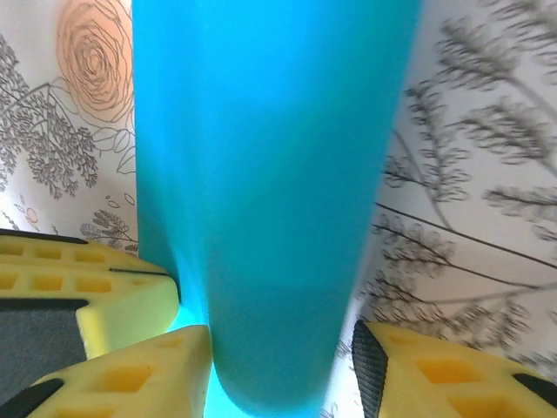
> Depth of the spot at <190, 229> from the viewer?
Approximately 11.0 cm
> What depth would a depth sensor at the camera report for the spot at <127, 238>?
Approximately 13.1 cm
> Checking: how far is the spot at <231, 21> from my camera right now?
Approximately 7.7 cm
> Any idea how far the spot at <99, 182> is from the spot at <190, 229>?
Approximately 4.7 cm
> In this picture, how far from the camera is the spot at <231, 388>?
Approximately 11.4 cm
